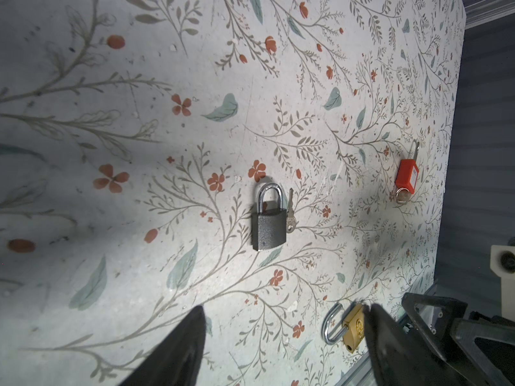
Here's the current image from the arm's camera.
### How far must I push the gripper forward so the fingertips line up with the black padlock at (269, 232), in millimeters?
About 83 millimeters along the axis.

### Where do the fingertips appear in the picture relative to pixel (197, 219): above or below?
The fingertips appear below pixel (197, 219) in the picture.

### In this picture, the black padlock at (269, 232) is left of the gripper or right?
Looks like left.

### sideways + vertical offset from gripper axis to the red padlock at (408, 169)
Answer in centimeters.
Move the gripper 21 centimeters right and 4 centimeters down.

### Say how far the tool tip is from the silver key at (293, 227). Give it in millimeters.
About 120 millimeters straight-line.

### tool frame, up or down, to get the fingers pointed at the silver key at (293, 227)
In the gripper's own frame, the vertical direction toward the silver key at (293, 227) is down.

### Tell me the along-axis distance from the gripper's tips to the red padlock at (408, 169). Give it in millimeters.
About 278 millimeters along the axis.

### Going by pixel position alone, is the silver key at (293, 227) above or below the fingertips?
In the photo, the silver key at (293, 227) is above the fingertips.

